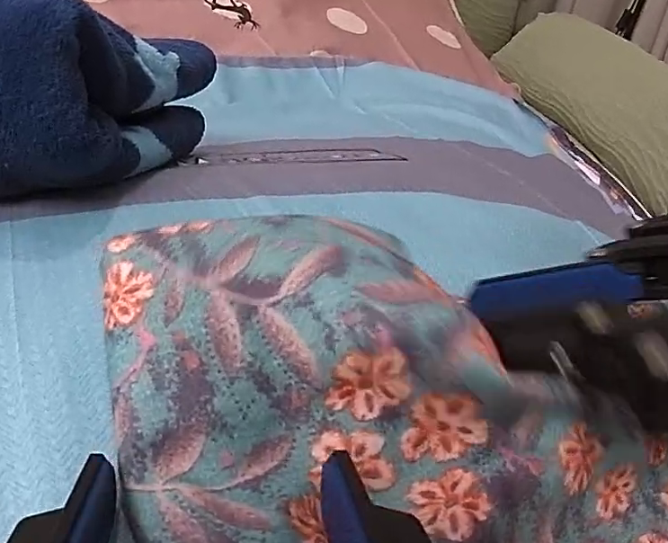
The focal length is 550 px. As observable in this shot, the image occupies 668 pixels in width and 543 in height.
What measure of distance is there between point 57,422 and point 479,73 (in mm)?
904

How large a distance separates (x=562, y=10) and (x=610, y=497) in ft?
4.73

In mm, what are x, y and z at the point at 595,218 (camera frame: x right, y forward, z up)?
(220, 424, 47)

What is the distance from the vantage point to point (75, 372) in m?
0.14

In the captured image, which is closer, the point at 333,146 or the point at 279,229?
the point at 279,229

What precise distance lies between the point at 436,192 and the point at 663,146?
2.571 ft

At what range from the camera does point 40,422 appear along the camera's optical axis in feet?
0.39

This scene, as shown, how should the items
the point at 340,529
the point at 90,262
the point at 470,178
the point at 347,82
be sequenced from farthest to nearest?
the point at 347,82
the point at 470,178
the point at 90,262
the point at 340,529

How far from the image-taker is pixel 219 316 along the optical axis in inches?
5.08

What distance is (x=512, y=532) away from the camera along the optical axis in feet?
0.38

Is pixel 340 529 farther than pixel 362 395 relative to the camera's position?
No

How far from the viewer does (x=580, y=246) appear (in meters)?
0.32

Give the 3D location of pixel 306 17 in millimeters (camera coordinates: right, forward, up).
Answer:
(-27, 769, 381)

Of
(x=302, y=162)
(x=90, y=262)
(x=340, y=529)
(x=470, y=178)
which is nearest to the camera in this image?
(x=340, y=529)

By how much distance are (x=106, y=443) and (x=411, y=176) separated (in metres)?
0.25

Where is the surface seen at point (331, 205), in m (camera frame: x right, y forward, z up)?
(-0.001, 0.255, 0.030)

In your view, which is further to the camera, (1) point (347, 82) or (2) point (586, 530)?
(1) point (347, 82)

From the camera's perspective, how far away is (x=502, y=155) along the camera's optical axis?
498 millimetres

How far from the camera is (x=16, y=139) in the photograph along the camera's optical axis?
0.17m

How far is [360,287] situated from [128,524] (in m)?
0.08

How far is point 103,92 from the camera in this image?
213 mm

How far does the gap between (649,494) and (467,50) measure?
92.9 centimetres

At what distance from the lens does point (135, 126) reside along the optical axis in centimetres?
25.2
